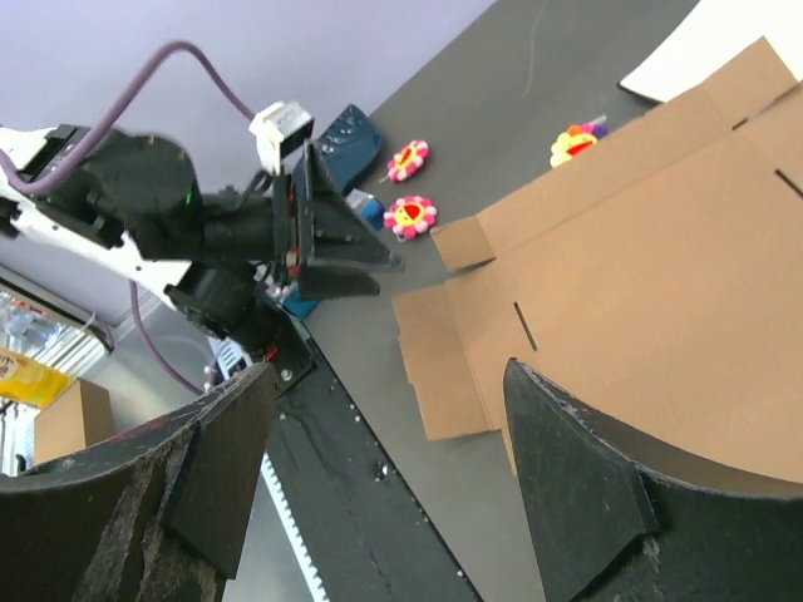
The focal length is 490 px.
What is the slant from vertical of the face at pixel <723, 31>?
89 degrees
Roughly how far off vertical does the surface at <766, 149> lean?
64 degrees
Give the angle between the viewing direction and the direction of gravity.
42 degrees
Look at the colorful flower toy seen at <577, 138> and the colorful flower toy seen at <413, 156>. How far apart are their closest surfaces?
0.174 m
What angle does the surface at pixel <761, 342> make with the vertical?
88 degrees
